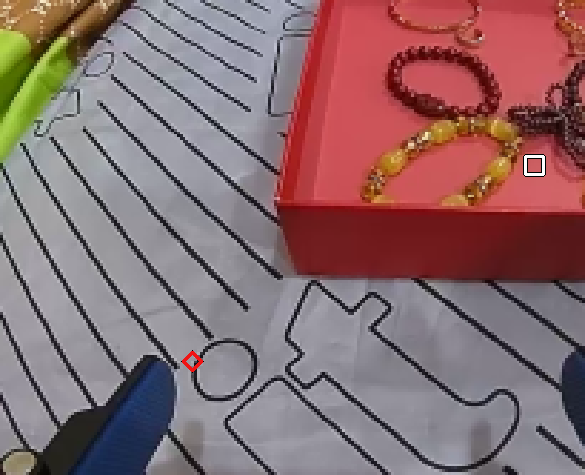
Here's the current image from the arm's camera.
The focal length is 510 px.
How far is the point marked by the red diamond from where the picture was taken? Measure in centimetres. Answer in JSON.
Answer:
{"answer_cm": 19.3}
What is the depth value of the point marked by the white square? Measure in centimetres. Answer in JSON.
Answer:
{"answer_cm": 21.9}
